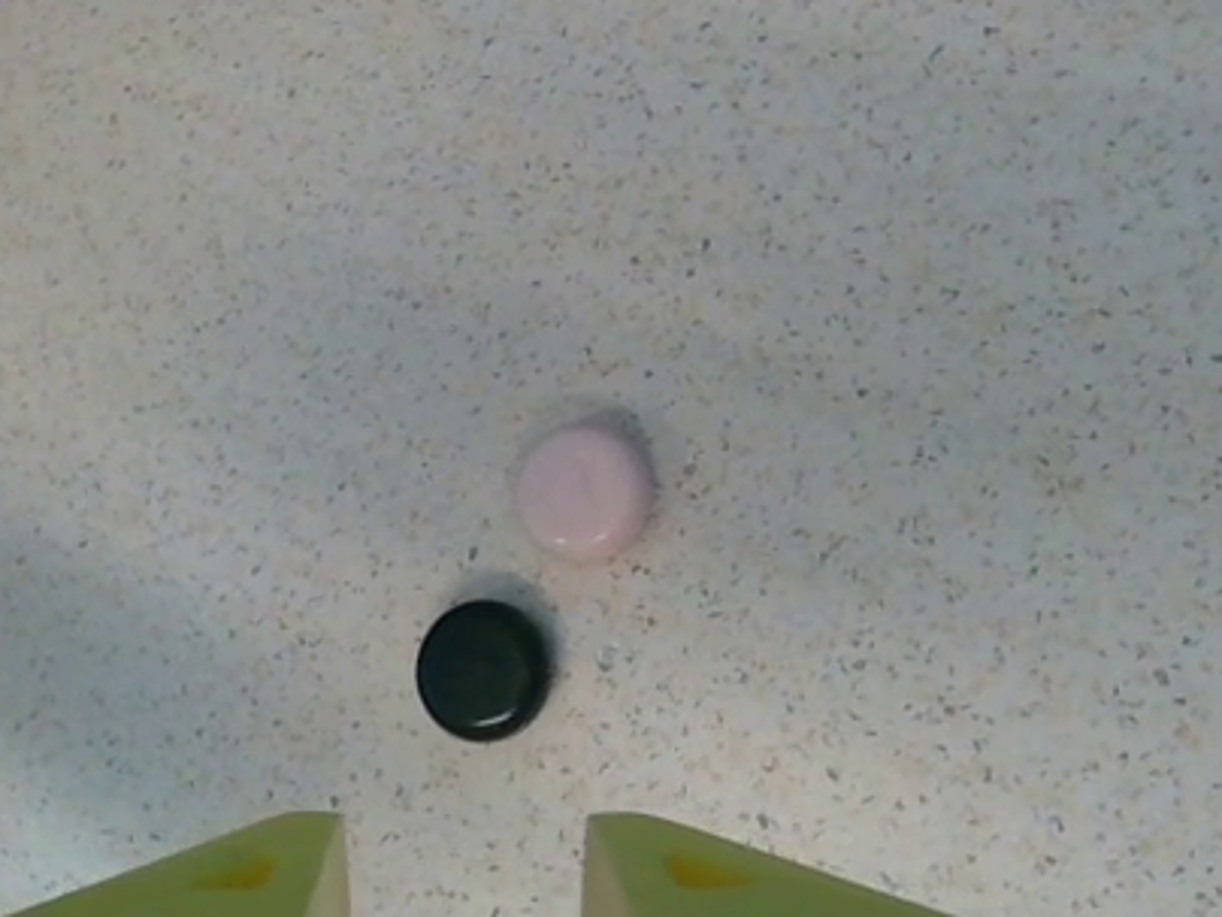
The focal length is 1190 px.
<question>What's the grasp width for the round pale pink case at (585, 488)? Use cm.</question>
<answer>I'd put it at 5.0 cm.</answer>
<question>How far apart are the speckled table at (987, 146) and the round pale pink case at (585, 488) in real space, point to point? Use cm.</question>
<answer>Best guess: 17.9 cm.</answer>
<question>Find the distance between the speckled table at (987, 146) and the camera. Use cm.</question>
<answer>Depth: 40.0 cm.</answer>
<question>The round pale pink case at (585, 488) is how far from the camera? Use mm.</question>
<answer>I'd estimate 409 mm.</answer>
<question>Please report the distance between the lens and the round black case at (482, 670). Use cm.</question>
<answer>The camera is 40.8 cm from the round black case at (482, 670).</answer>
